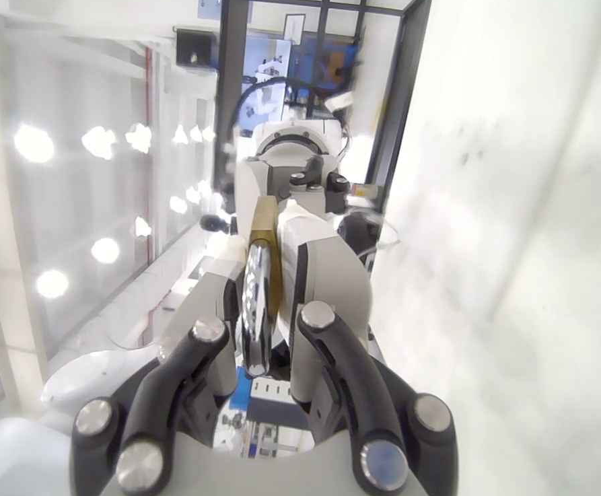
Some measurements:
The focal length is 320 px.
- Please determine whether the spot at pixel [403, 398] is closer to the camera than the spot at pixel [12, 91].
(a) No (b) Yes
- b
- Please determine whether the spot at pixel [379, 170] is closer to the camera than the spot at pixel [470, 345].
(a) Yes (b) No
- b
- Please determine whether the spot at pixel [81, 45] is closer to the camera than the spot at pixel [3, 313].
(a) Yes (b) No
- b
